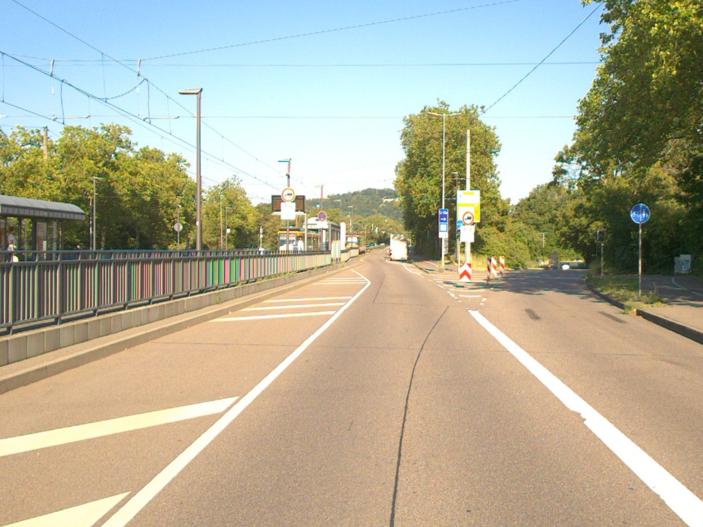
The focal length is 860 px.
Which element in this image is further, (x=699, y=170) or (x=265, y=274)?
(x=699, y=170)

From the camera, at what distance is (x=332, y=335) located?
629 inches

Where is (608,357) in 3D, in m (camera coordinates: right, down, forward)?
(3.97, 1.38, 13.05)

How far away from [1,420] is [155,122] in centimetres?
2288

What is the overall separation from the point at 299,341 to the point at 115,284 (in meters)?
3.12

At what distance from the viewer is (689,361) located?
12.5 meters

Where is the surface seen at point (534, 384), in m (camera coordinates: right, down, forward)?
(2.19, 1.39, 10.20)

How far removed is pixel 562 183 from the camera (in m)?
70.7

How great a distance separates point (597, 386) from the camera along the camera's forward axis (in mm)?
9959

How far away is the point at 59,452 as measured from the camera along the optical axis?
661cm

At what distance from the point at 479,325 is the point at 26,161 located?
60670mm

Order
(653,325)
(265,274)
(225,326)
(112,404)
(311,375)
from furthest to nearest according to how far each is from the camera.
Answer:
1. (265,274)
2. (653,325)
3. (225,326)
4. (311,375)
5. (112,404)

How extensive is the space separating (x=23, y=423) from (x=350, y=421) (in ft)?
9.45

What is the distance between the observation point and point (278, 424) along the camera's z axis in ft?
25.5

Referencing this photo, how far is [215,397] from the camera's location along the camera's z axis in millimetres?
9168

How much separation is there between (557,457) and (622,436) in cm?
108

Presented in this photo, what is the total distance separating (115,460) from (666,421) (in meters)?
4.89

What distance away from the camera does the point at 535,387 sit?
32.4 feet

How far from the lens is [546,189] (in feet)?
234

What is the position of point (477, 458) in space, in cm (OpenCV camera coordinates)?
(95, 141, 649)

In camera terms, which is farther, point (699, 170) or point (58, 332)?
point (699, 170)

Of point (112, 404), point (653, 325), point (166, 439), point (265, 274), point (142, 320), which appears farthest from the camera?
point (265, 274)

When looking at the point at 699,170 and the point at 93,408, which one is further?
the point at 699,170
